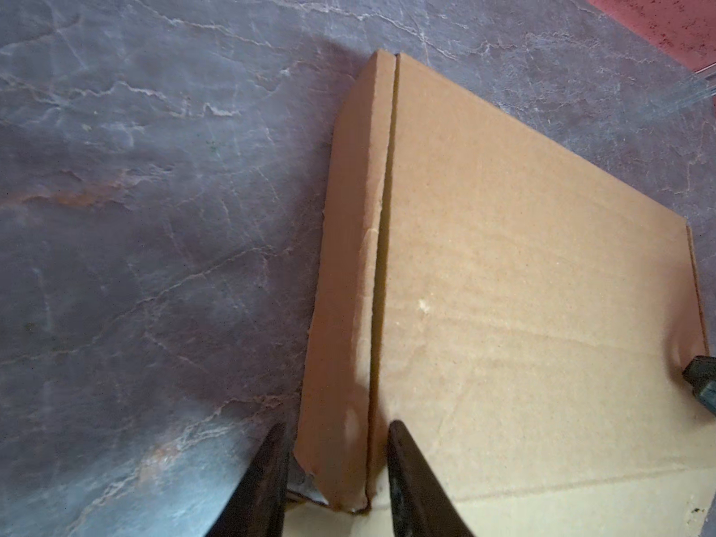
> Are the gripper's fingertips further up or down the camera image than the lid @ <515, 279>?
down
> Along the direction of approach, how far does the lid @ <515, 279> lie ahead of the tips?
2.3 in
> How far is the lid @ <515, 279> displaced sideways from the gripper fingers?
right by 3.2 in
